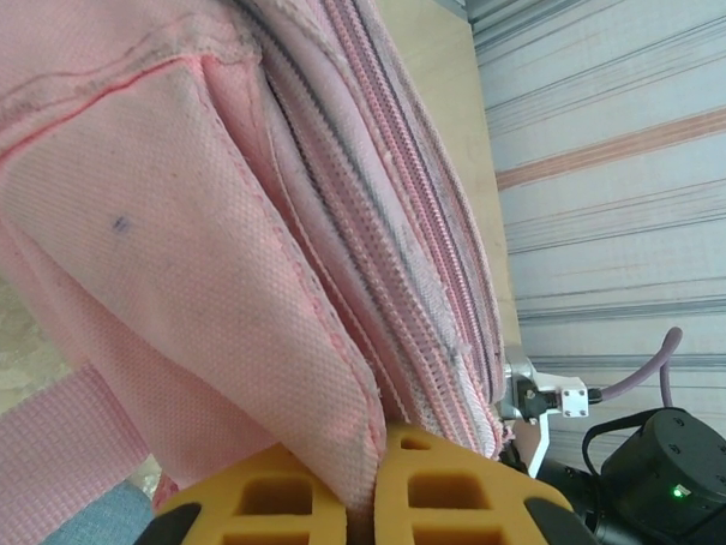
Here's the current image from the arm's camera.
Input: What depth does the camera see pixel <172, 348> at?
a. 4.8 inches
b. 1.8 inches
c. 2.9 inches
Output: c
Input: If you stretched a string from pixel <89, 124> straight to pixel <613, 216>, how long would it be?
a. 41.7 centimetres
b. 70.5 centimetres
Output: b
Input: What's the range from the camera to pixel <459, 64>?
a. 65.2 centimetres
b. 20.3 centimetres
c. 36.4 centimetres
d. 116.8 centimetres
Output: a
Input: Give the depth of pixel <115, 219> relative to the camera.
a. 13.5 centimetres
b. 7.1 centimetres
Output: b
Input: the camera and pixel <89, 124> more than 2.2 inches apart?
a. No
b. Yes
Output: b
